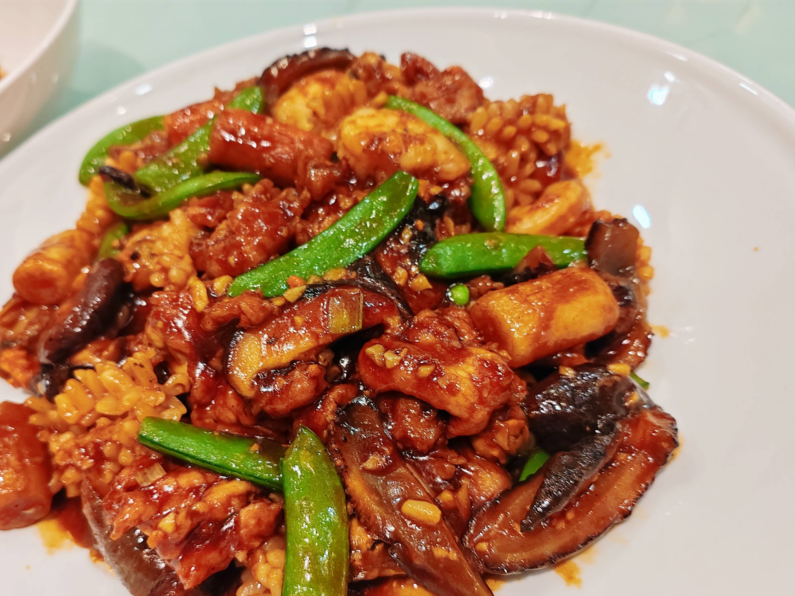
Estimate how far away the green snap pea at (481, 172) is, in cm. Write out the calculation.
Endpoints: (395, 96), (502, 230)
True size ≈ 5.2 cm
Size in the image = √((502 - 395)² + (230 - 96)²) = 171 px
Focal length ≈ 730 px
Distance = focal length · true size / size in the image = 730 · 5.2 / 171 = 22.2 cm
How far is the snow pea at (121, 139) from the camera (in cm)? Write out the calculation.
Endpoints: (78, 178), (163, 116)
True size ≈ 3.7 cm
Size in the image = √((163 - 78)² + (178 - 116)²) = 105 px
Distance = focal length · true size / size in the image = 730 · 3.7 / 105 = 25.7 cm
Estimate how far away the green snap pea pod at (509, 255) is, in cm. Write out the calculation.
Endpoints: (420, 261), (584, 244)
True size ≈ 4.3 cm
Size in the image = √((584 - 420)² + (261 - 244)²) = 165 px
Distance = focal length · true size / size in the image = 730 · 4.3 / 165 = 19.0 cm
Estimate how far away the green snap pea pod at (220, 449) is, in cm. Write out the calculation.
Endpoints: (140, 427), (280, 469)
True size ≈ 3.3 cm
Size in the image = √((280 - 140)² + (469 - 427)²) = 146 px
Distance = focal length · true size / size in the image = 730 · 3.3 / 146 = 16.5 cm
